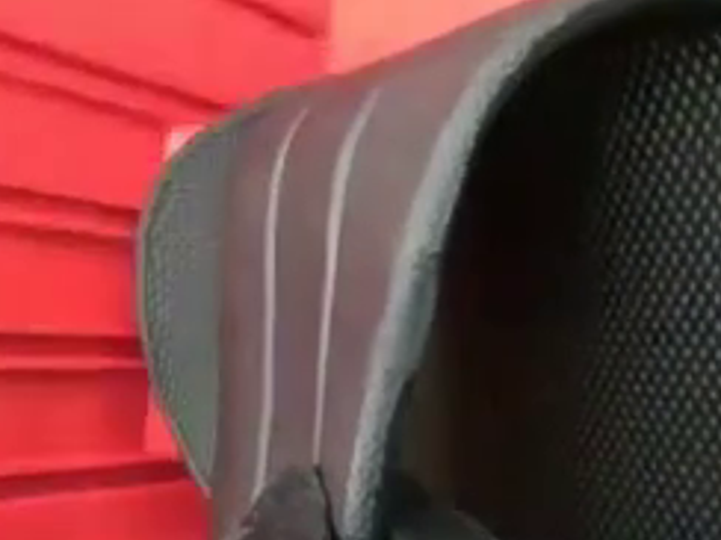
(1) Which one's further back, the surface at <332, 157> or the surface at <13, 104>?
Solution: The surface at <13, 104>.
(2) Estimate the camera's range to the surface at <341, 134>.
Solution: 0.118 m.
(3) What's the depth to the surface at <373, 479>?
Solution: 0.091 m.
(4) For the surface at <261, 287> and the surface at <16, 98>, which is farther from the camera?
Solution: The surface at <16, 98>.
